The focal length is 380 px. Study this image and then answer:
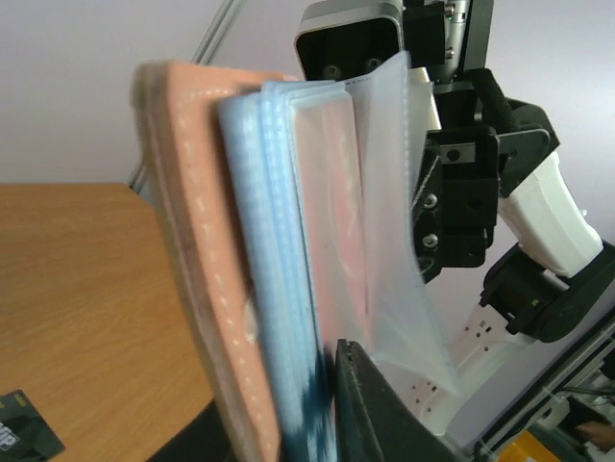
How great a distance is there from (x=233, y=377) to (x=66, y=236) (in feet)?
2.305

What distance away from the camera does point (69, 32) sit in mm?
596

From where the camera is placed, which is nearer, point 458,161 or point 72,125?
point 458,161

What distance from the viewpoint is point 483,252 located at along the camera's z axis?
18.9cm

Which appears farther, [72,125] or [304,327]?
[72,125]

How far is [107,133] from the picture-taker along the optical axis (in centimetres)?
79.3

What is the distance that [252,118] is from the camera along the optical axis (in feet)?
0.206

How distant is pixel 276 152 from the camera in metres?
0.070

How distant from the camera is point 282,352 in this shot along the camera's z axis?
0.067 m

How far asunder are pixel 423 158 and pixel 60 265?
601mm

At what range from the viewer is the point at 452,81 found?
23.8 centimetres

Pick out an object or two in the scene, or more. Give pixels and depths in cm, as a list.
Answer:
- pink cover (202, 259): 5.6 cm

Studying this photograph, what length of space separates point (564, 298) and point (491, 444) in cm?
54.3

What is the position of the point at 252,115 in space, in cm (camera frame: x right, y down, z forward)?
(-0.9, -1.9, 6.3)

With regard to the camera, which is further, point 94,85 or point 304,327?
point 94,85

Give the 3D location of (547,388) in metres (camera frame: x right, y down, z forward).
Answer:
(0.476, 0.313, 0.730)

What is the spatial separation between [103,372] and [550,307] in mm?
533

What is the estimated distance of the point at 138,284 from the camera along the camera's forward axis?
2.125 ft
